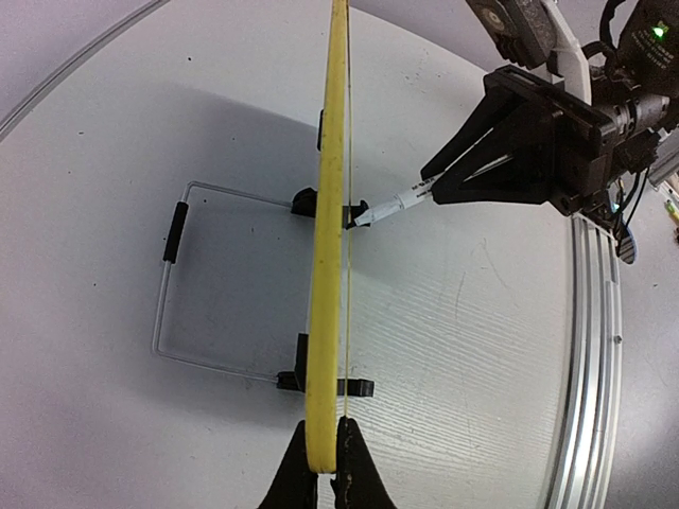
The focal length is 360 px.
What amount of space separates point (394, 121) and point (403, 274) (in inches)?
7.91

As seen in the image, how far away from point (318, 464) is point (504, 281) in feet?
1.16

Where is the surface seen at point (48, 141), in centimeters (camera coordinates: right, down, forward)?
(-30.9, -11.7, 30.0)

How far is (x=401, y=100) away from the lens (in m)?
0.45

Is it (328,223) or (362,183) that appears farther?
(362,183)

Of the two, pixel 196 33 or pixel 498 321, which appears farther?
pixel 196 33

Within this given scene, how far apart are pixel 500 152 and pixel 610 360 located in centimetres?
35.1

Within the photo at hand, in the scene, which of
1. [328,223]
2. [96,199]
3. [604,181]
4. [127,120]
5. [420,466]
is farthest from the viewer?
[127,120]

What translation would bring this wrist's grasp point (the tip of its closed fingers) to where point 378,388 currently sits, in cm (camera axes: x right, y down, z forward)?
(3.9, 6.3, 18.5)

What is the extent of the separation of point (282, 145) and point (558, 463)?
0.45 meters

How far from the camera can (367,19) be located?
52.9cm

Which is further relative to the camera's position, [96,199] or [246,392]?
[96,199]

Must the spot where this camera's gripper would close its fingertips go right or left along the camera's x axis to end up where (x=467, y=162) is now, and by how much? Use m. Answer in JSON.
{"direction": "right", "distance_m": 0.076}

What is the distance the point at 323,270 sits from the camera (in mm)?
71

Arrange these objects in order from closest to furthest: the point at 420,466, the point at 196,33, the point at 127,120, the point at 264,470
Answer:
the point at 264,470, the point at 420,466, the point at 127,120, the point at 196,33

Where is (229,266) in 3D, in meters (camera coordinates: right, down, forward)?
(-0.085, 0.016, 0.296)

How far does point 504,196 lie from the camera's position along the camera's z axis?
0.20 meters

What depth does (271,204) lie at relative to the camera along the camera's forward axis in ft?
1.09

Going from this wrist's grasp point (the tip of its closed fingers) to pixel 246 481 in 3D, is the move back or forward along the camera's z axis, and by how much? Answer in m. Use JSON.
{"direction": "forward", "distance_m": 0.131}

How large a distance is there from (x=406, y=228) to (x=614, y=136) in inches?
8.75

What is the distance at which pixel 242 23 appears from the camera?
44.8 centimetres

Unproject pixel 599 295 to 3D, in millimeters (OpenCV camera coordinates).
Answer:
(350, 61, 377)

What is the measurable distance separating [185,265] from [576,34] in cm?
69.6

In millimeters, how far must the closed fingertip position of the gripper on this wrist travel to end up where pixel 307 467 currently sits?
27

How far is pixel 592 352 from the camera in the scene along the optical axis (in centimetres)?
33.7

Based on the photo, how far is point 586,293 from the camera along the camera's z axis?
0.38 metres

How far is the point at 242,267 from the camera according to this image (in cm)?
29.8
